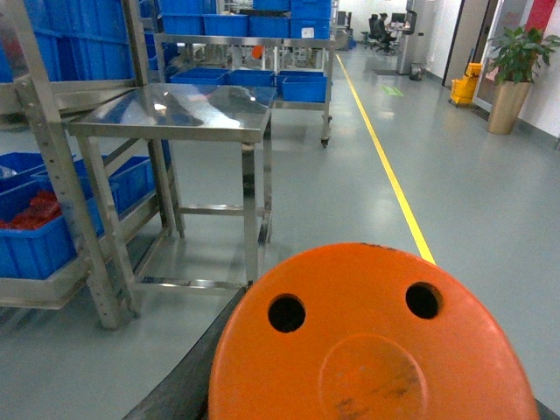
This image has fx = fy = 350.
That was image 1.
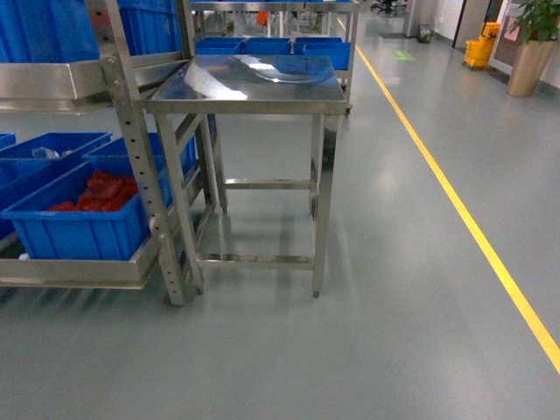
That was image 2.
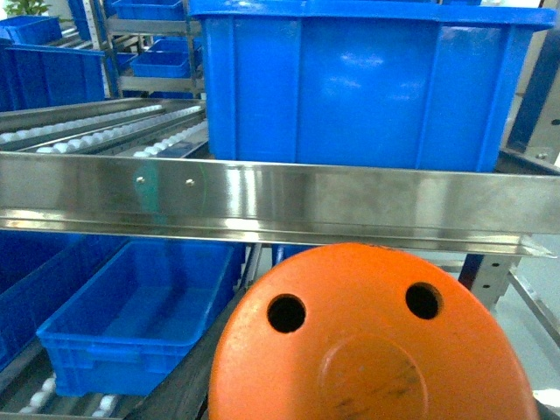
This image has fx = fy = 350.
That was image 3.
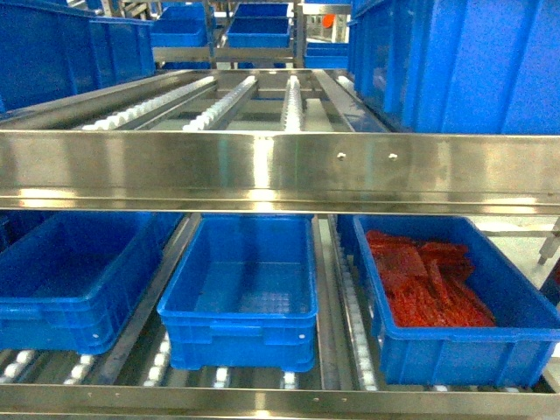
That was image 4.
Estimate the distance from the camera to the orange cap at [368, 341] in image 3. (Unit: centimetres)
7.2 cm, roughly.
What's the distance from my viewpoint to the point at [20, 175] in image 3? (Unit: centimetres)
Maybe 40.0 cm.
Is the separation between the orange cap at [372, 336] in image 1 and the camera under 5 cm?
No
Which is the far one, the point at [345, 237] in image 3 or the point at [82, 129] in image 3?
The point at [82, 129] in image 3 is more distant.
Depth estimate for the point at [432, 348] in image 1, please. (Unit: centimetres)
Around 7.2 cm.
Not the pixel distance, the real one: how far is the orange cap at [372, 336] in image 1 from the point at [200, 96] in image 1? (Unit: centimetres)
About 137.6 cm.
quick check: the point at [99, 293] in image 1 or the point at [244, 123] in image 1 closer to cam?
The point at [244, 123] in image 1 is closer to the camera.
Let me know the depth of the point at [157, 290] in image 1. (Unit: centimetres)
Looks like 128.8 cm.
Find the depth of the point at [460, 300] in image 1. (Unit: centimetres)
About 7.7 cm from the camera.
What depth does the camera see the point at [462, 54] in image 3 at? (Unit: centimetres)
33.8 cm from the camera.
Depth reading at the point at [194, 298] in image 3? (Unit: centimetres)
The camera is 103.6 cm from the point at [194, 298] in image 3.
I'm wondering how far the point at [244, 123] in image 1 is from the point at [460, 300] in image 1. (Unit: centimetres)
Somewhere around 99.2 cm.
